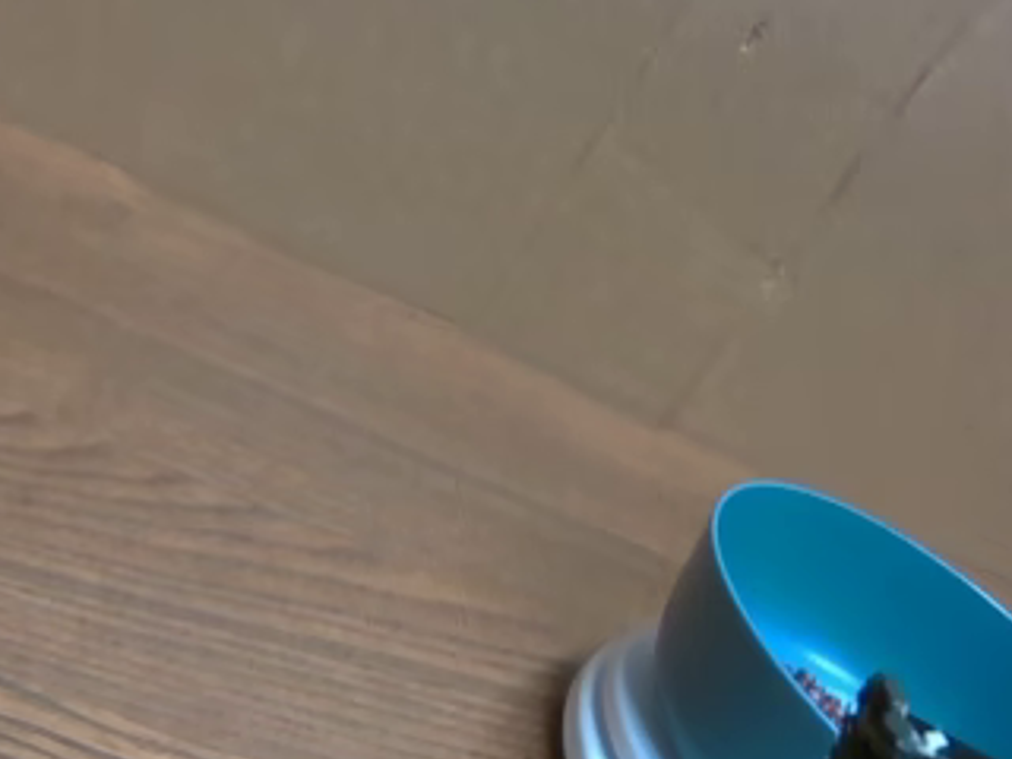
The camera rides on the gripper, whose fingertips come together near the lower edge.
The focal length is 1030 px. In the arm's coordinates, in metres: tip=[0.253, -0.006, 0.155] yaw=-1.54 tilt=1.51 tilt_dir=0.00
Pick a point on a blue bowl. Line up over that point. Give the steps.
Blue bowl: pixel (814, 592)
Spot straight below the gripper: below the picture
Gap right in the picture ≈ 0.252 m
Gap up in the picture ≈ 0.245 m
Picture right, in the arm's axes = (cos(yaw), sin(yaw)) = (cos(-1.54), sin(-1.54)) = (0.031, -1.000)
Picture up, in the arm's axes = (-sin(yaw), cos(yaw)) = (1.000, 0.031)
Move = gap right · picture right + gap up · picture up = 0.252 · (0.031, -1.000) + 0.245 · (1.000, 0.031) = (0.253, -0.244) m
Target = tip + move = (0.253, -0.006) + (0.253, -0.244) = (0.506, -0.250) m
Length of the move = √(0.253² + (-0.244)²) = 0.351 m
Lined up already (within 0.02 m)? 0.351 ≥ 0.02, so no
